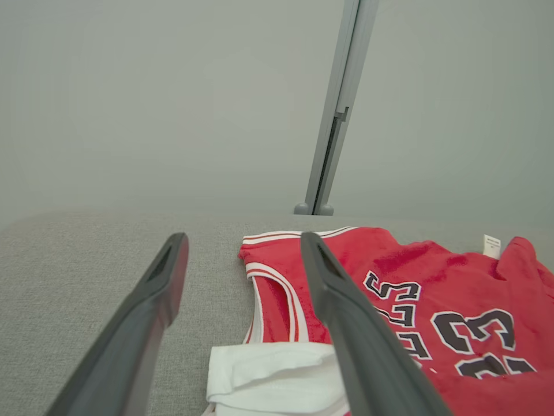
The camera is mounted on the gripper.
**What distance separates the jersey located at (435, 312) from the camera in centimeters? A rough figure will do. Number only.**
28

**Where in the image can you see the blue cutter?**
Blue cutter not found

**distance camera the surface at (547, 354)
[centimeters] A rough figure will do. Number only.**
26

